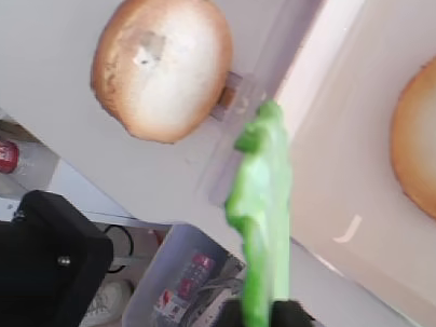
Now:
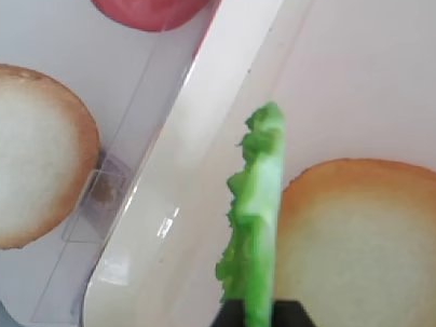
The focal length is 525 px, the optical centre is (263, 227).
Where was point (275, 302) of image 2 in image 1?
on the gripper
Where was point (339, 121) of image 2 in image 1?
out of view
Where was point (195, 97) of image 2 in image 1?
[334, 13]
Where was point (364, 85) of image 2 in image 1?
out of view
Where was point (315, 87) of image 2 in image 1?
[430, 3]
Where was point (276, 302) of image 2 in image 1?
on the gripper
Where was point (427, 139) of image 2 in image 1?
out of view
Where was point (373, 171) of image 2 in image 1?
out of view
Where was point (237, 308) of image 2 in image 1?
on the gripper
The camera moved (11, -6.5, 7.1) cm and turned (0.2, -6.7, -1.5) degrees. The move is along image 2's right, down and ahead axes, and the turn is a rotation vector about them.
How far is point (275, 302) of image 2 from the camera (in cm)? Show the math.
In image 1: it moves with the camera, so can't triangulate
Estimated depth ≈ 11.6 cm
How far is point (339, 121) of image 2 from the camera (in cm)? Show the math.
In image 1: out of view, so can't triangulate
Estimated depth ≈ 20.6 cm
